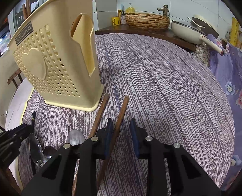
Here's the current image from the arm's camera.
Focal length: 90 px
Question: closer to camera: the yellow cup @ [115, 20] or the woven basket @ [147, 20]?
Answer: The woven basket is closer.

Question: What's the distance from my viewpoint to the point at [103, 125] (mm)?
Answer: Close to 129 millimeters.

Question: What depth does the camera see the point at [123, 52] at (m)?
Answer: Roughly 0.266 meters.

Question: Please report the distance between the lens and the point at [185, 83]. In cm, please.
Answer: Around 17.7 centimeters.

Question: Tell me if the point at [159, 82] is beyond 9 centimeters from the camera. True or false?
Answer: True

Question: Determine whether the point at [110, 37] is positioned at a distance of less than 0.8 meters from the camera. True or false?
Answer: True

